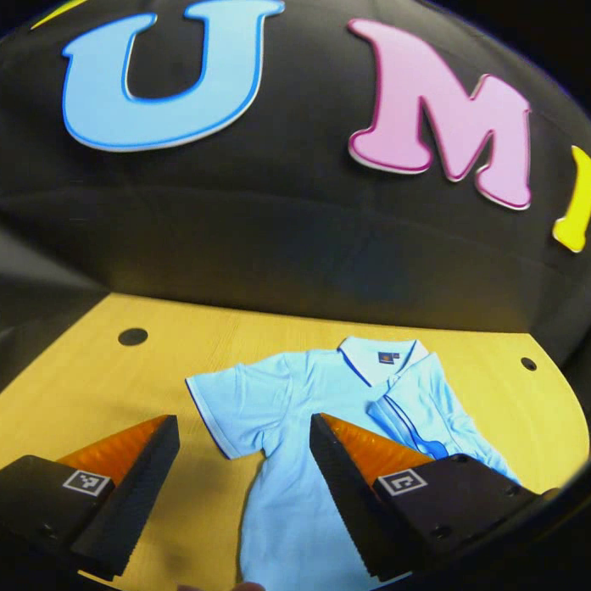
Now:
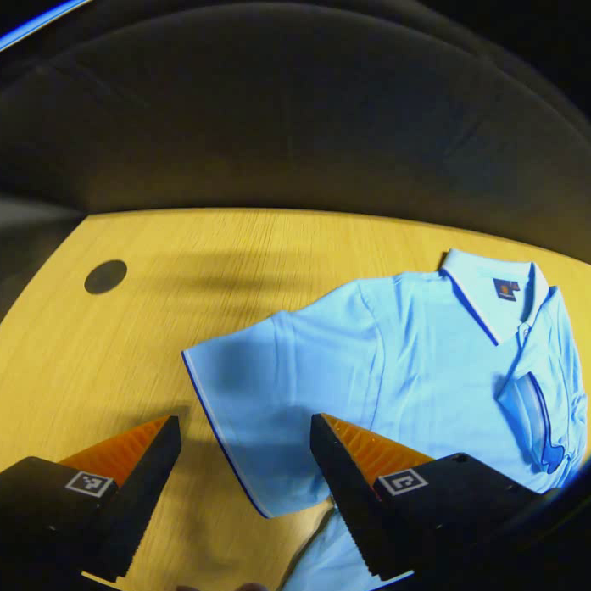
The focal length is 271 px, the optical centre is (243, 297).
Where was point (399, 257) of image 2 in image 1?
[313, 340]
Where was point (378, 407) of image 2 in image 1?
[287, 410]
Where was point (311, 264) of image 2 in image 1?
[258, 342]
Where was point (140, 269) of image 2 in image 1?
[156, 336]
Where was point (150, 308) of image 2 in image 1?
[166, 357]
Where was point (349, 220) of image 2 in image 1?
[285, 318]
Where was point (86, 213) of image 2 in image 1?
[111, 290]
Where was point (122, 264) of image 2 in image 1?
[144, 331]
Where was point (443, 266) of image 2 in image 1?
[340, 346]
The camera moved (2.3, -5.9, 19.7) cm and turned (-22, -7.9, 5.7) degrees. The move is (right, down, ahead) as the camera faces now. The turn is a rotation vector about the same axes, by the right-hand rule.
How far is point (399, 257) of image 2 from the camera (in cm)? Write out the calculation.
Match in image 1: (313, 340)
Lens distortion: too large to triangulate
Depth by eye ≈ 24.4 cm
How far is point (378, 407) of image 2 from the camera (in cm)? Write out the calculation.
Match in image 1: (287, 410)
Lens distortion: too large to triangulate
Depth by eye ≈ 15.7 cm
